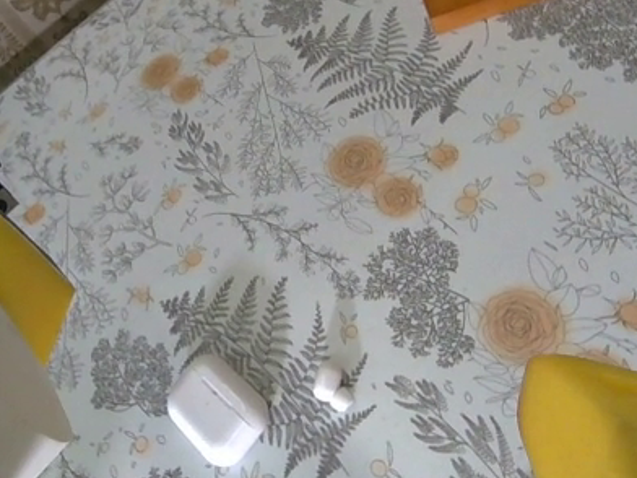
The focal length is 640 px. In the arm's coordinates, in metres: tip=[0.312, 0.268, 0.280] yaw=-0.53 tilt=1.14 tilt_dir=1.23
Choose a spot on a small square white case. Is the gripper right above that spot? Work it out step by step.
Small square white case: pixel (216, 410)
Where the gripper would land: below the picture
Offset right in the picture ≈ -0.118 m
Offset up in the picture ≈ 0.075 m
Picture right, in the arm's axes = (cos(yaw), sin(yaw)) = (cos(-0.53), sin(-0.53)) = (0.863, -0.506)
Picture up, in the arm's axes = (-sin(yaw), cos(yaw)) = (0.506, 0.863)
Move = offset right × picture right + offset up × picture up = -0.118 × (0.863, -0.506) + 0.075 × (0.506, 0.863) = (-0.064, 0.124) m
New position = tip + move = (0.312, 0.268) + (-0.064, 0.124) = (0.248, 0.392) m
Length of the move = √((-0.064)² + 0.124²) = 0.140 m
Lined up (within 0.02 m)? 0.140 ≥ 0.02, so no
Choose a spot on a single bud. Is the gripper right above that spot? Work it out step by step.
Single bud: pixel (330, 382)
Where the gripper would land: below the picture
Offset right in the picture ≈ -0.054 m
Offset up in the picture ≈ 0.084 m
Picture right, in the arm's axes = (cos(yaw), sin(yaw)) = (cos(-0.53), sin(-0.53)) = (0.863, -0.506)
Picture up, in the arm's axes = (-sin(yaw), cos(yaw)) = (0.506, 0.863)
Move = offset right × picture right + offset up × picture up = -0.054 × (0.863, -0.506) + 0.084 × (0.506, 0.863) = (-0.004, 0.100) m
New position = tip + move = (0.312, 0.268) + (-0.004, 0.100) = (0.308, 0.368) m
Length of the move = √((-0.004)² + 0.100²) = 0.100 m
Lined up (within 0.02 m)? 0.100 ≥ 0.02, so no
